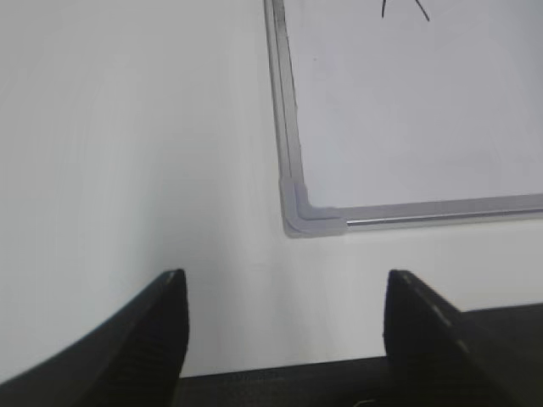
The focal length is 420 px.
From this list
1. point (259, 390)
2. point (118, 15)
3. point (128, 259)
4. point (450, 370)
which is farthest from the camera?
point (118, 15)

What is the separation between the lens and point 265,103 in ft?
1.223

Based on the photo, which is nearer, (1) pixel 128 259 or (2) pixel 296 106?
(1) pixel 128 259

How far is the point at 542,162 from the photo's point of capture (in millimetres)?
347

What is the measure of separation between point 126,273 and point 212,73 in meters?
0.192

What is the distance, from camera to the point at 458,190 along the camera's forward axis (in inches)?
13.30

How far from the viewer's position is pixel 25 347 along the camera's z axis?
0.971 feet

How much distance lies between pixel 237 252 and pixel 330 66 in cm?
19.2

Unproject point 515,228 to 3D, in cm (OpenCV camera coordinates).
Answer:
(19.0, 3.0, 32.8)

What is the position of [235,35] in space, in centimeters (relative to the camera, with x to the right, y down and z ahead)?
(-3.5, -14.8, 40.2)

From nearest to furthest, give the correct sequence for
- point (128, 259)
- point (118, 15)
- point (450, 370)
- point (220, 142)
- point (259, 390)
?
point (450, 370) → point (259, 390) → point (128, 259) → point (220, 142) → point (118, 15)

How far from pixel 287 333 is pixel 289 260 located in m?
0.052

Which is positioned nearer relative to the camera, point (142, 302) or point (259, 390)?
point (142, 302)

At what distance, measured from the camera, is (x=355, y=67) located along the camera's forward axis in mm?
385

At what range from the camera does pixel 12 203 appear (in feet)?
1.107

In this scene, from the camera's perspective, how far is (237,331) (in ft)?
0.983

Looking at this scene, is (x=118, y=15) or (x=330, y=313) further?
(x=118, y=15)

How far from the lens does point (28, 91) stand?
0.379 m

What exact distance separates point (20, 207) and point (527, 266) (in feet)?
1.296

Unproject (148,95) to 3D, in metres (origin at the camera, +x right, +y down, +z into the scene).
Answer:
(-0.111, -0.085, 0.377)

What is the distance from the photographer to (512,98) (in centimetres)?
37.0

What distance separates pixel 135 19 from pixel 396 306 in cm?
39.7

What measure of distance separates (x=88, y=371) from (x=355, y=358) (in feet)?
0.833
